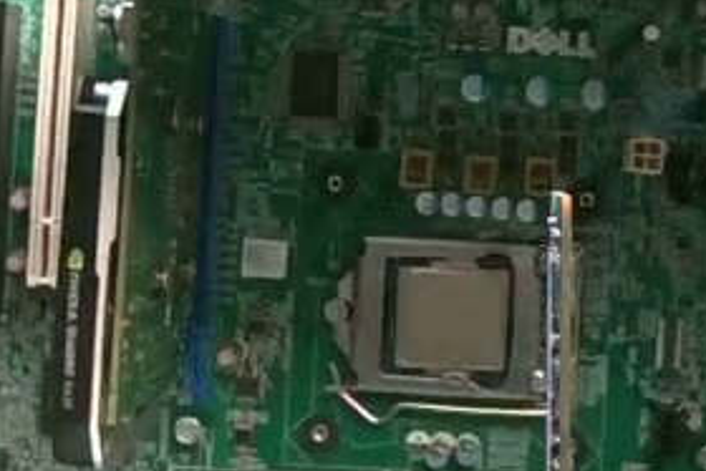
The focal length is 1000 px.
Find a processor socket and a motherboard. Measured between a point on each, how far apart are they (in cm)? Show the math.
Processor socket: at (439, 326), depth ≈ 29.5 cm
Motherboard: at (243, 175), depth ≈ 29.8 cm
Offset in the image plane ≈ 7.4 cm
Depth offset = 29.8 - 29.5 = 0.3 cm
Total distance = √(offset in the image plane² + depth offset²) = √(7.4² + 0.3²) = 7.4 cm
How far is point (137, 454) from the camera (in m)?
0.30
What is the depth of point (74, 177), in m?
0.23
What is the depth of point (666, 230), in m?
0.30
